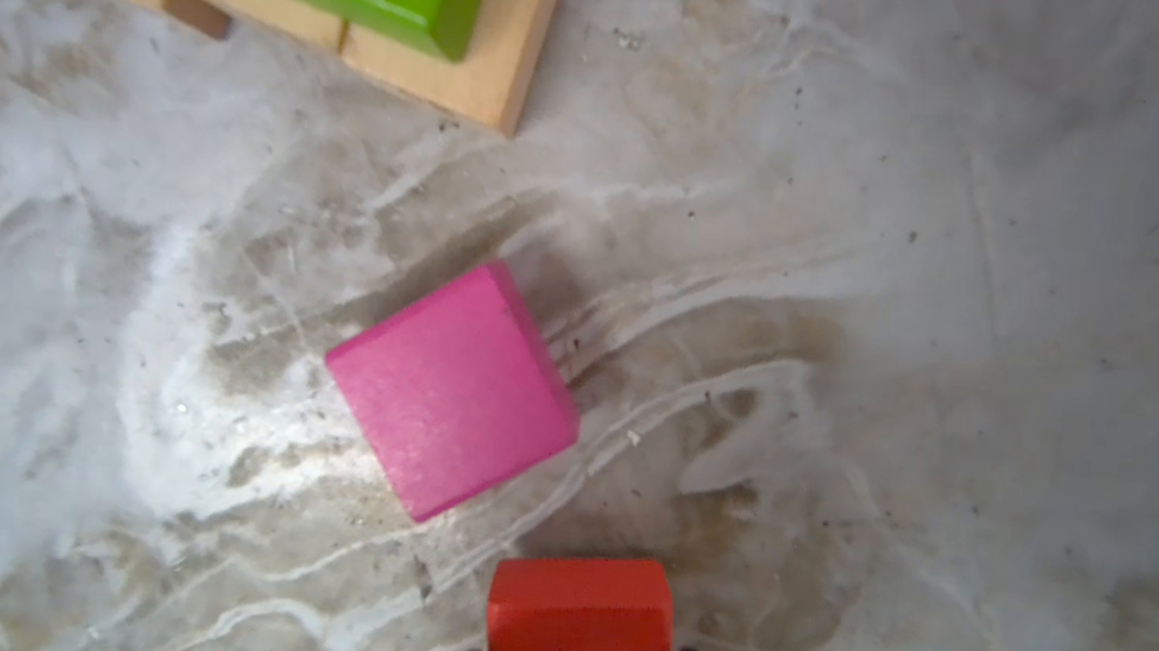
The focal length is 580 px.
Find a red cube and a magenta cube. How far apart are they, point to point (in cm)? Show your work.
Red cube: at (579, 616), depth ≈ 9.0 cm
Magenta cube: at (458, 396), depth ≈ 9.1 cm
Offset in the image plane ≈ 3.7 cm
Depth offset = 9.1 - 9.0 = 0.1 cm
Total distance = sqrt(offset in the image plane^2 + depth offset^2) = sqrt(3.7^2 + 0.1^2) = 3.7 cm
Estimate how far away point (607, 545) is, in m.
0.110
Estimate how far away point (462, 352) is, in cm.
9.0
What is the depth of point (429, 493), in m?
0.093
